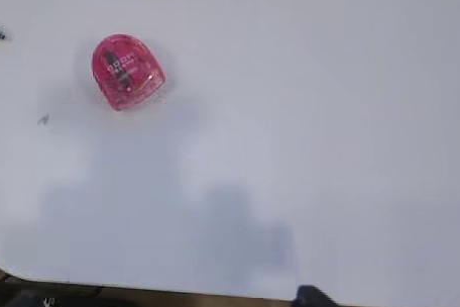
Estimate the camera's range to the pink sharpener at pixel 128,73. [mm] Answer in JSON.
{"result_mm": 287}
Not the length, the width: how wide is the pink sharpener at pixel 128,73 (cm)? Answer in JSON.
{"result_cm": 3.7}
